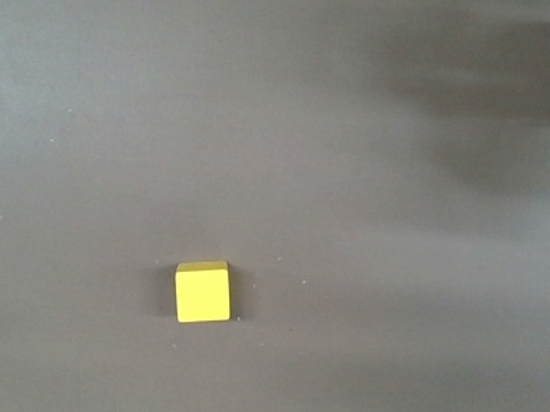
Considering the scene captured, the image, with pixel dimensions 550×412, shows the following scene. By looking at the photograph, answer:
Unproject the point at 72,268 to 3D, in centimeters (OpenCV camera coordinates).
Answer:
(-21.0, 6.4, 55.2)

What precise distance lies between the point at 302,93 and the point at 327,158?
2.67 inches

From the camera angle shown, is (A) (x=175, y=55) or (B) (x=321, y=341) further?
(B) (x=321, y=341)

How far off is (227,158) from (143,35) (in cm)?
14.4

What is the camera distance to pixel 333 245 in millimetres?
574

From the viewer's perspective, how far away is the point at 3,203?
21.28 inches

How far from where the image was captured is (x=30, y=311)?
0.552 meters

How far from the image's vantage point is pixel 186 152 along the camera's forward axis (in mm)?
553

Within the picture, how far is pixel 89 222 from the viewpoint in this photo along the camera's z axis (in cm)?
55.0

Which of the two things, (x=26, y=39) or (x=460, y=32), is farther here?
(x=460, y=32)

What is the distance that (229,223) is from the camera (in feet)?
1.846

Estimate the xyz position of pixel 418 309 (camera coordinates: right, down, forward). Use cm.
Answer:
(14.8, 10.8, 58.7)

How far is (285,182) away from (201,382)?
229 mm

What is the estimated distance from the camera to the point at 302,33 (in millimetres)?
554

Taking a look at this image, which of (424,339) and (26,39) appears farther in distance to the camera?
(424,339)

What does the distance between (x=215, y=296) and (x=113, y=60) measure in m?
0.251

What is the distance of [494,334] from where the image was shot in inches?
23.48

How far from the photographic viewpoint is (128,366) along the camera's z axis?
566 mm

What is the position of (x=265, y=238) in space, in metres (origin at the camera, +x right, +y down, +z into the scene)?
(-0.011, 0.033, 0.567)

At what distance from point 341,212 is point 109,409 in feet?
1.059

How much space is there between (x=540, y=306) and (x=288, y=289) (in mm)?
262
